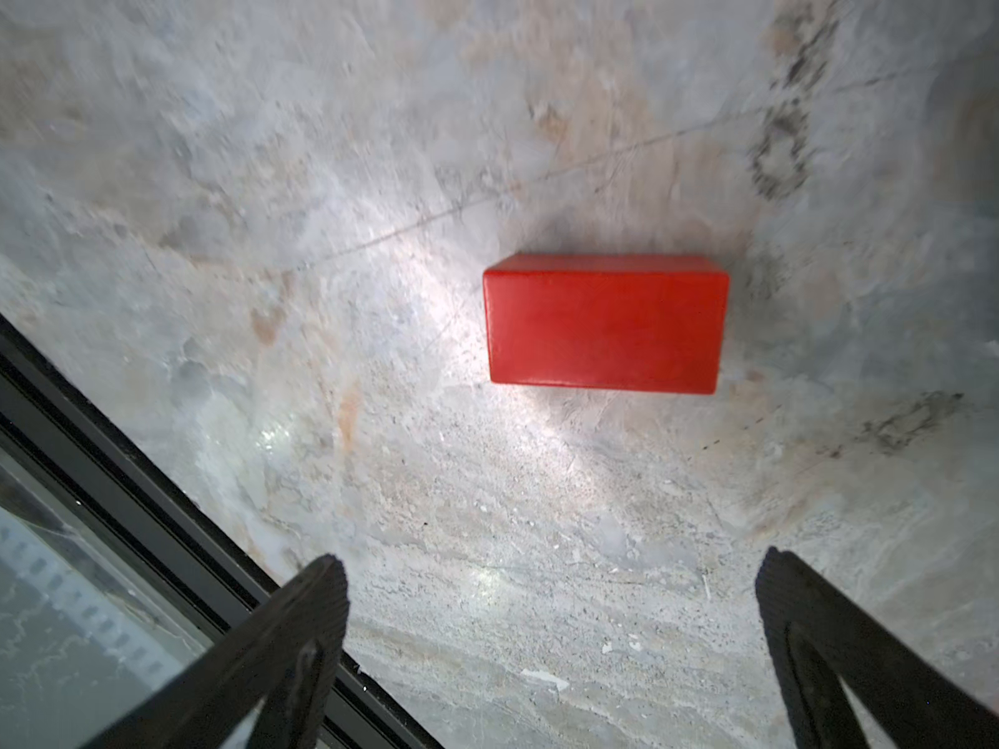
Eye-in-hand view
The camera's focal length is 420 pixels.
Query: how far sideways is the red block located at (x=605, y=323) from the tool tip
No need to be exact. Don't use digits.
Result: right by fifteen millimetres
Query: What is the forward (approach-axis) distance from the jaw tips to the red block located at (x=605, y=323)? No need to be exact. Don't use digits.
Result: thirty-eight millimetres
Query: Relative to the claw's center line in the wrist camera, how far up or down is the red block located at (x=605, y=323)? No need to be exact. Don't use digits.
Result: up by fifty millimetres
